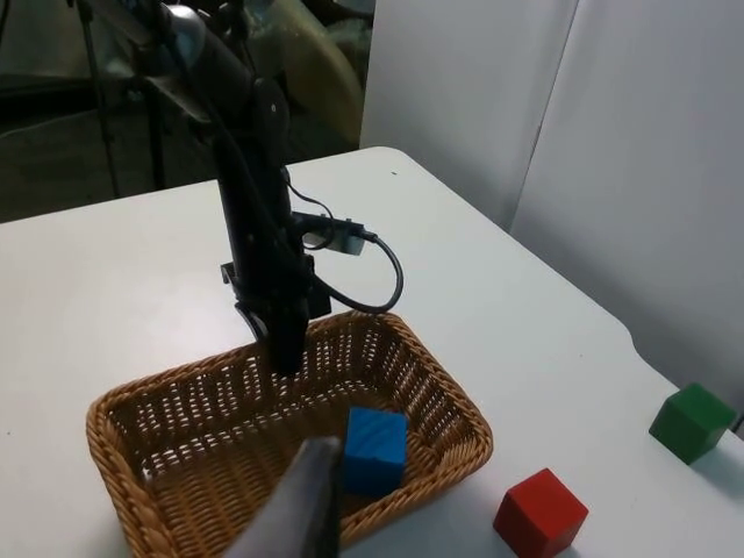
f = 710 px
If the blue cube near (376, 433) and the green cube near (693, 419) traded places, would the green cube near (693, 419) then be on the right or left of the blue cube near (376, 433) in the photo? Answer: left
After rotating the picture a whole turn, is the green cube near (693, 419) on the left or right of the blue cube near (376, 433)? Answer: right
